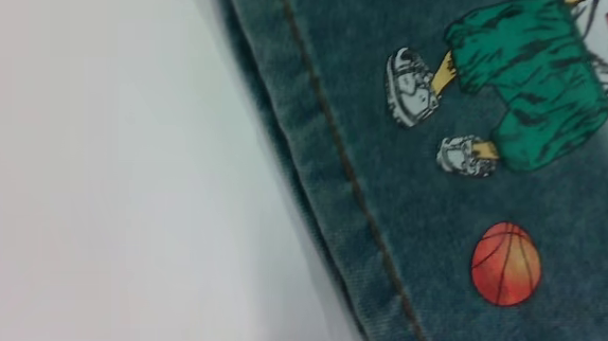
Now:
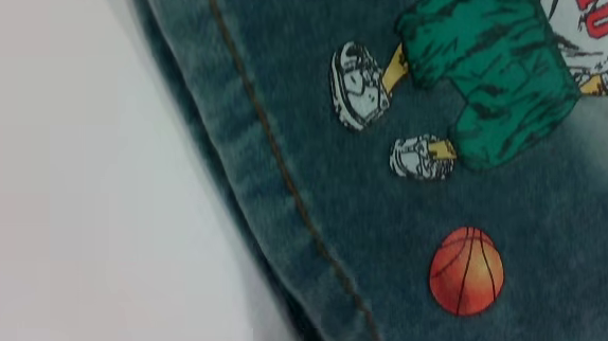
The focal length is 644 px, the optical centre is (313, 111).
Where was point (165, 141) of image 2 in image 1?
[241, 124]
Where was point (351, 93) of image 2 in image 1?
[404, 93]
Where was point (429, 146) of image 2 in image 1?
[473, 146]
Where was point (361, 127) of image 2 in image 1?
[412, 124]
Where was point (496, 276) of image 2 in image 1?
[533, 271]
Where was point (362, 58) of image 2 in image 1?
[415, 62]
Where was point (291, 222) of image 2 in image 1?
[349, 205]
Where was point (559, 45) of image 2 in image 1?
[594, 62]
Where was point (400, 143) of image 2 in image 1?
[447, 141]
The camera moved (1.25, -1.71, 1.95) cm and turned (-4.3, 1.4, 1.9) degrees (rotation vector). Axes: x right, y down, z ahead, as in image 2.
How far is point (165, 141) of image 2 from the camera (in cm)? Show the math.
In image 1: (241, 124)
Lens distortion: small
Corrected for the turn = (241, 124) rotated by (4.3, -1.4, -1.9) degrees = (225, 78)
Disparity in y = 78 - 141 = -63 px
Pixels from centre = 78 - 111 = -33 px
Depth = (focal length * move down - pixels from centre * move ahead) / disparity = (644 * (-1.71) - (-33) * 1.95) / (-63) = (-1101.24 - (-64.35)) / (-63) = -1036.89 / (-63) = 16.5 cm
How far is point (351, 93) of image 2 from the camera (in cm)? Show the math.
In image 1: (404, 93)
Lens distortion: small
Corrected for the turn = (404, 93) rotated by (4.3, -1.4, -1.9) degrees = (387, 42)
Disparity in y = 42 - 93 = -51 px
Pixels from centre = 42 - 111 = -69 px
Depth = (focal length * move down - pixels from centre * move ahead) / disparity = (644 * (-1.71) - (-69) * 1.95) / (-51) = (-1101.24 - (-134.55)) / (-51) = -966.69 / (-51) = 19.0 cm
